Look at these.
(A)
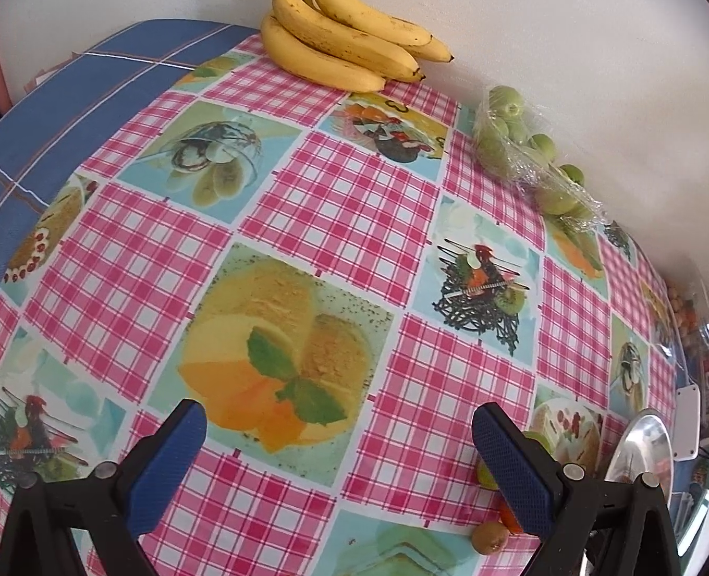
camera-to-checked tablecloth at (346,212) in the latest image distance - 0.234 m
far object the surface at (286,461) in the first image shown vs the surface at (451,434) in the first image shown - The surface at (451,434) in the first image shown
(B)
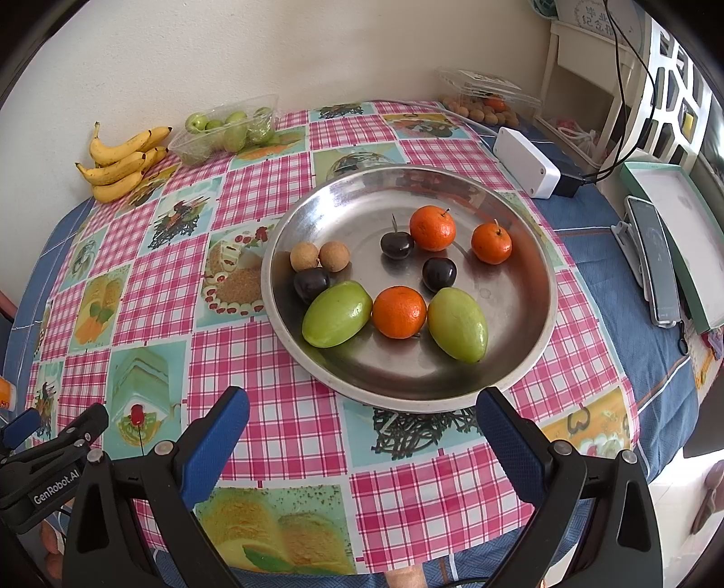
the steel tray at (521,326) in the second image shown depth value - 0.193 m
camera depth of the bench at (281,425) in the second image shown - 0.177 m
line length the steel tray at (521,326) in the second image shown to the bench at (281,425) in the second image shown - 0.196 m
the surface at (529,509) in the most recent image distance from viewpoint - 0.131 m
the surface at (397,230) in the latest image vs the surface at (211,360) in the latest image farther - The surface at (397,230) in the latest image
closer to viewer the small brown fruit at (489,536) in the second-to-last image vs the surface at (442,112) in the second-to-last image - The small brown fruit at (489,536) in the second-to-last image
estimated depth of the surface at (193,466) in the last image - 0.060 m
